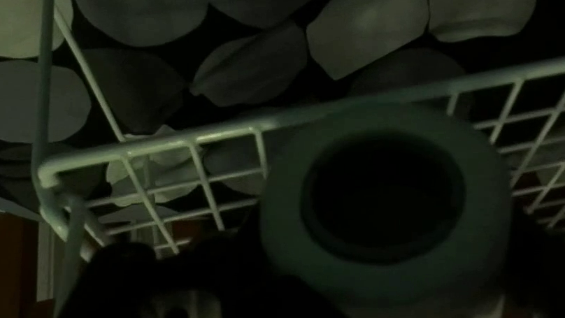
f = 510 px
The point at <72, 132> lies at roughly 0.437 metres from the camera.
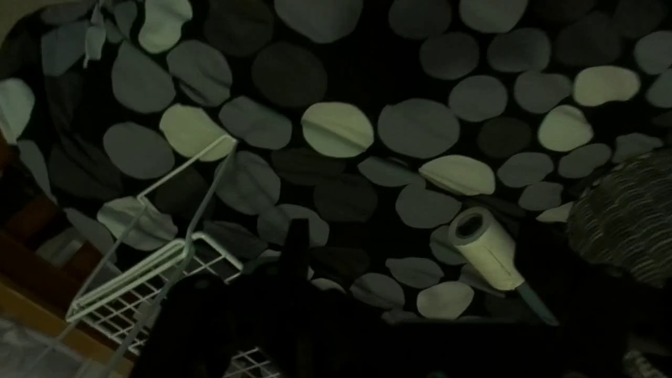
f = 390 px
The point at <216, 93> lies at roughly 0.441 metres from the camera.
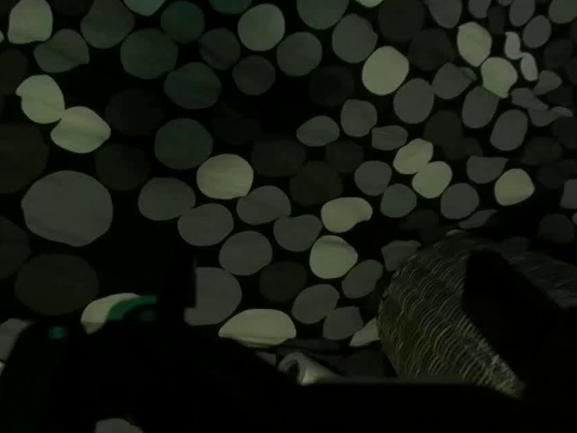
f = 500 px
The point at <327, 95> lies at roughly 0.488 metres from the camera.
